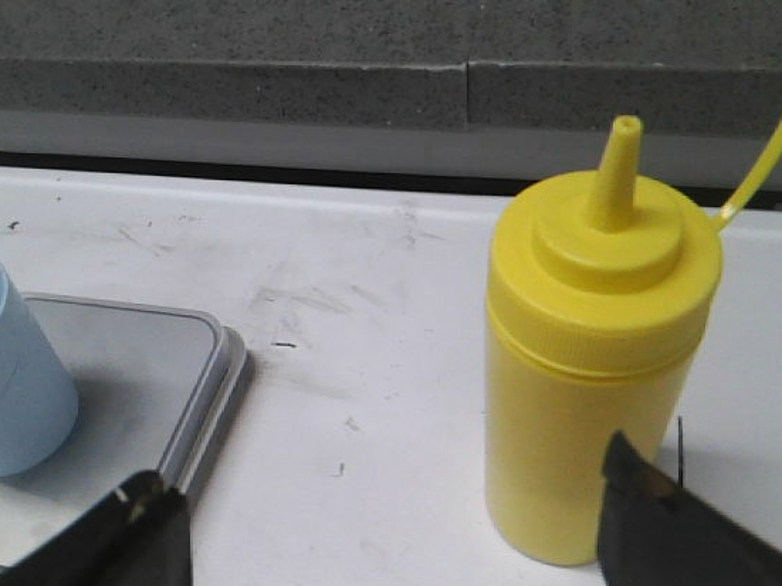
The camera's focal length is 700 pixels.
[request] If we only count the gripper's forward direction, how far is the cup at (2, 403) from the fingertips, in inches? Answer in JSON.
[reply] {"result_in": 5.9}
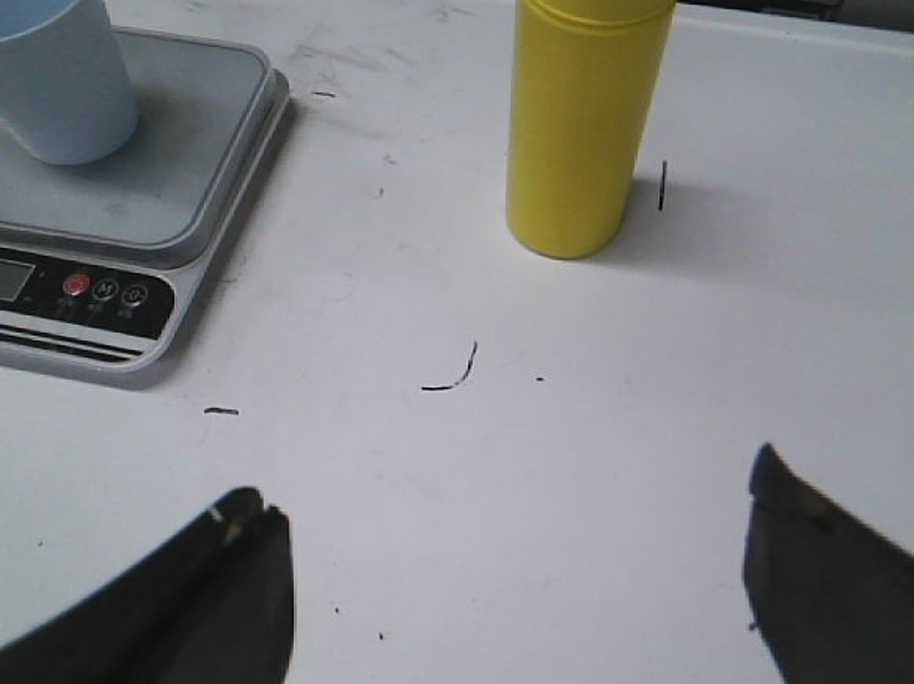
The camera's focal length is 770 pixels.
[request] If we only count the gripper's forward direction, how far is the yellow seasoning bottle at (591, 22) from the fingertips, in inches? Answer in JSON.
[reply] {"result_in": 8.3}
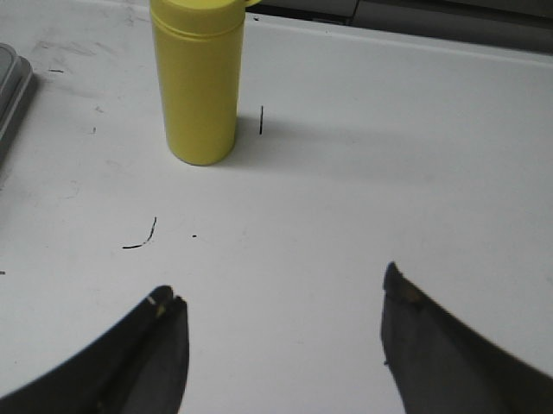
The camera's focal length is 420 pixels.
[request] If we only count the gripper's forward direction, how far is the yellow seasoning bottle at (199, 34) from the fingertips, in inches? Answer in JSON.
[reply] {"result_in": 7.5}
